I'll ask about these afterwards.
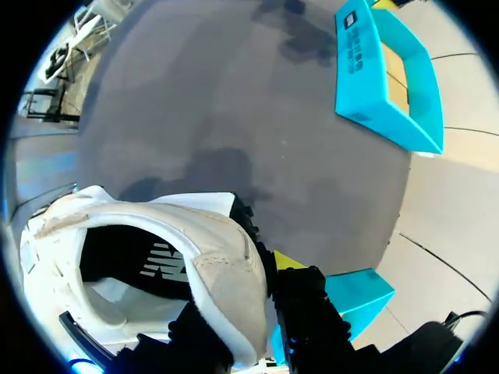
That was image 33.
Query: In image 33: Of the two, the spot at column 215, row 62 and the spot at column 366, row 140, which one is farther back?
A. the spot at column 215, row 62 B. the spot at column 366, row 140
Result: B
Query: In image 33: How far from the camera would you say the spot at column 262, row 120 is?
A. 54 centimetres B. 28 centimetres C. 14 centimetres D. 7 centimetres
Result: B
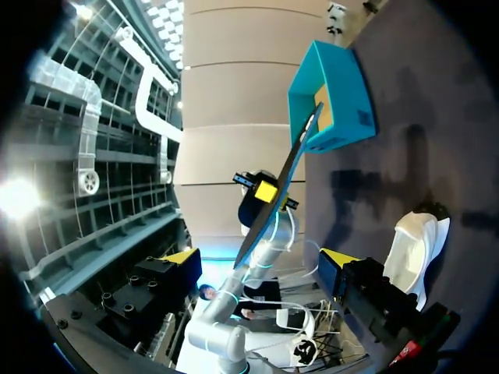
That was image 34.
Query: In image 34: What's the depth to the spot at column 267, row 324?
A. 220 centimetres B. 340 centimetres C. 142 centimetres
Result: A
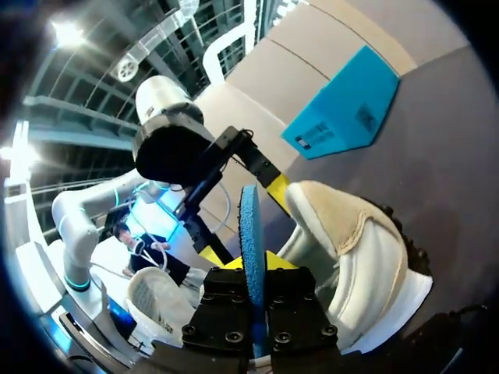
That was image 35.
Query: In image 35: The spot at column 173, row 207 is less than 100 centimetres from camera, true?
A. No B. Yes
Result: A
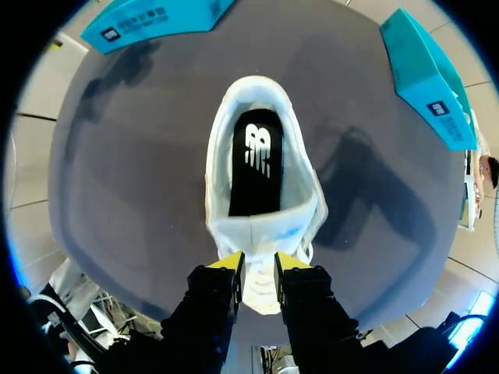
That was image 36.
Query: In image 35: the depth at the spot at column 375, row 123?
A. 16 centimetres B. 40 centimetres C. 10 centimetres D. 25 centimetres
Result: D
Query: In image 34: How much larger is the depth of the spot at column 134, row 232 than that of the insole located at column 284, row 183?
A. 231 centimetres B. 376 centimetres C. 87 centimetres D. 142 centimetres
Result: B
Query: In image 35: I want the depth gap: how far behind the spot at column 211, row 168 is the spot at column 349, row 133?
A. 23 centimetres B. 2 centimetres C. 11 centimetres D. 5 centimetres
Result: C
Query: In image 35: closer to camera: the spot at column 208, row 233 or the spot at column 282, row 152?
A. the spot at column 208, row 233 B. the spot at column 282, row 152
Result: A
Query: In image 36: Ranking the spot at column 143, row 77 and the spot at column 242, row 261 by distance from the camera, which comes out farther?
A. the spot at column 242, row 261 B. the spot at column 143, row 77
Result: B
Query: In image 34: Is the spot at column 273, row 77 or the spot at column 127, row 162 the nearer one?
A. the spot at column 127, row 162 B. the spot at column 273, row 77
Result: B
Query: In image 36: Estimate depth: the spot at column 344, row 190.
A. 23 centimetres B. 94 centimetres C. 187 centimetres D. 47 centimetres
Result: A
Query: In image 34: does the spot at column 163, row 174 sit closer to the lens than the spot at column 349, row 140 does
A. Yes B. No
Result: B
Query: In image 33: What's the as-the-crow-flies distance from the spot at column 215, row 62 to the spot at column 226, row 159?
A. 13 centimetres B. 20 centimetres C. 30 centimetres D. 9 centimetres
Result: B
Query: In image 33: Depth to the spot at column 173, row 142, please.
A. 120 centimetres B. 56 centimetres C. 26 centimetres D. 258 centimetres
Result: C
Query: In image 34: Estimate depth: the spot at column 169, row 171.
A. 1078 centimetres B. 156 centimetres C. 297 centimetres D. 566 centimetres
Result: D
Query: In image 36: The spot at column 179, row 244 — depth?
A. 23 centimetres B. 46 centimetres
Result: A
